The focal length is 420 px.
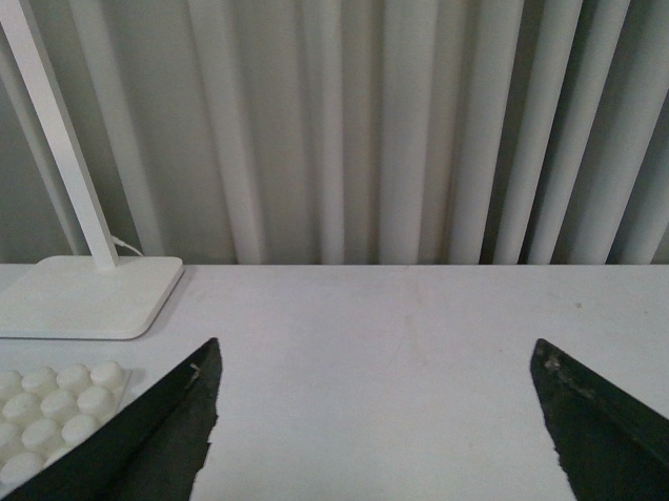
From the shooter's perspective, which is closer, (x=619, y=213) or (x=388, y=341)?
(x=388, y=341)

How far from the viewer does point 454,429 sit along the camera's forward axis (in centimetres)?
35.8

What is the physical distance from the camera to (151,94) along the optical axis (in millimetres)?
543

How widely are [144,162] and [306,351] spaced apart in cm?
35.9

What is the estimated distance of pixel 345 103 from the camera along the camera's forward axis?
1.739 ft

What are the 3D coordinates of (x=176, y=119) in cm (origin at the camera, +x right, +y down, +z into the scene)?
(-21.2, -17.6, 56.0)

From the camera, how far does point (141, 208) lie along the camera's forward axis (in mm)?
604

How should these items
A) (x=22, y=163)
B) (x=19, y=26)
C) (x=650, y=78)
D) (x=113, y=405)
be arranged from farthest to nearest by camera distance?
(x=22, y=163)
(x=650, y=78)
(x=19, y=26)
(x=113, y=405)

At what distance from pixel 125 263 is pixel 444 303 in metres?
0.434

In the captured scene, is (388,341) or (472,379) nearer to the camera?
(472,379)

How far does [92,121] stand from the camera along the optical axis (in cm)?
55.8

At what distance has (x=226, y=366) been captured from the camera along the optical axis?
42.9cm

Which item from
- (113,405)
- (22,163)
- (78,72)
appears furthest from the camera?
(22,163)

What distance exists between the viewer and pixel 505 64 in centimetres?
47.5

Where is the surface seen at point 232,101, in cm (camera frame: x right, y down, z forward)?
(-12.6, -18.6, 52.2)

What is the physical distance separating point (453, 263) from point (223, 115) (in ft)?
1.252

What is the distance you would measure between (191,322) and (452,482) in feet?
1.069

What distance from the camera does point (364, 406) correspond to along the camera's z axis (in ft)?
1.250

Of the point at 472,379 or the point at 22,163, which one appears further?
the point at 22,163

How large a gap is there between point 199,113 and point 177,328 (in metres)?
0.282

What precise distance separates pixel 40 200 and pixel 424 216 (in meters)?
0.566

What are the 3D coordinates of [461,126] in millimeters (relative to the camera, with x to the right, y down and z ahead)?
(163, -160, 539)

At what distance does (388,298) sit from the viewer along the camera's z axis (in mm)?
535
